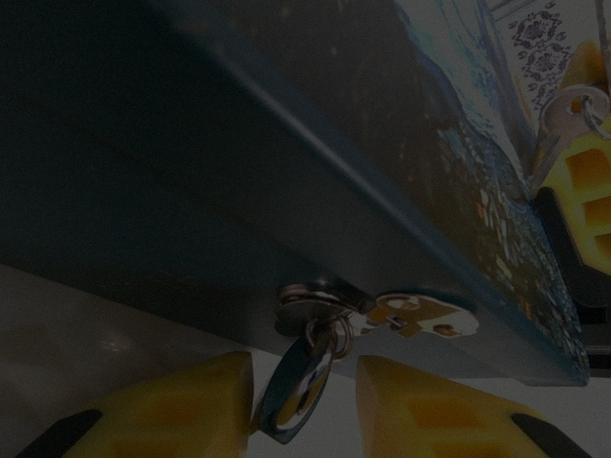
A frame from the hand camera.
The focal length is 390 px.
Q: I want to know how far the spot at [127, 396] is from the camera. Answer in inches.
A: Approximately 2.7 in.
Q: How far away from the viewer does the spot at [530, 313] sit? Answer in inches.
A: Approximately 2.8 in.
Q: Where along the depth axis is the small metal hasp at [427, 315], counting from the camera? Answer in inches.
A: Approximately 2.5 in.
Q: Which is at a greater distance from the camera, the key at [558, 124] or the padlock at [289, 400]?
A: The key.
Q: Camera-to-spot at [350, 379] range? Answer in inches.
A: Approximately 5.8 in.
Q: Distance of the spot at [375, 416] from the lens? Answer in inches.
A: Approximately 2.9 in.
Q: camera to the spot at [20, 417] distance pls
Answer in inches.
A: Approximately 2.8 in.
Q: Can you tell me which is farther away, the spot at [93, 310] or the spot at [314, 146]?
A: The spot at [93, 310].
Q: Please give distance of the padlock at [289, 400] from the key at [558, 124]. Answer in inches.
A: Approximately 3.7 in.
